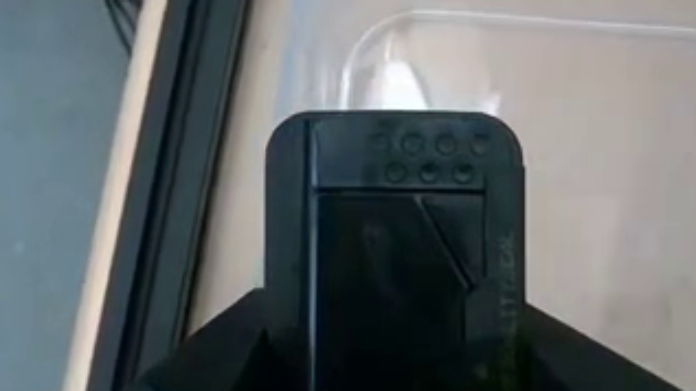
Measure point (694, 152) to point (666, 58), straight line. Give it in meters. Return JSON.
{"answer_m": 0.028}
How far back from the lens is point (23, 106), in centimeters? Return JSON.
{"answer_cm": 106.4}
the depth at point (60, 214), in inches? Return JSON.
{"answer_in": 41.1}
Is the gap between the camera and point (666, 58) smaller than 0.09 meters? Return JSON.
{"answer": false}
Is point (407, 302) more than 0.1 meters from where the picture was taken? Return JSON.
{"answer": false}
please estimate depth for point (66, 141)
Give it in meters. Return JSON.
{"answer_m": 1.057}
